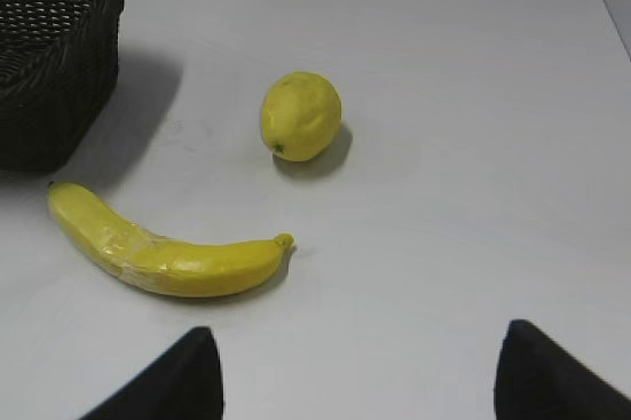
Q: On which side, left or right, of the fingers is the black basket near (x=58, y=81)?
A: left
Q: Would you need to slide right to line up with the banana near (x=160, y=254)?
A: no
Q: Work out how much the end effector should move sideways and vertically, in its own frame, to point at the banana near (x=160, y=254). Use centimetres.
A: You'd move 13.0 cm left and 8.1 cm down.
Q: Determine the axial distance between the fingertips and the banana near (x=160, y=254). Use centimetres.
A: About 24.3 cm along the axis.
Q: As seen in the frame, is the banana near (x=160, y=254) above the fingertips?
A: Yes.
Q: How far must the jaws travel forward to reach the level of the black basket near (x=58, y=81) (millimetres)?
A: Around 312 mm forward.
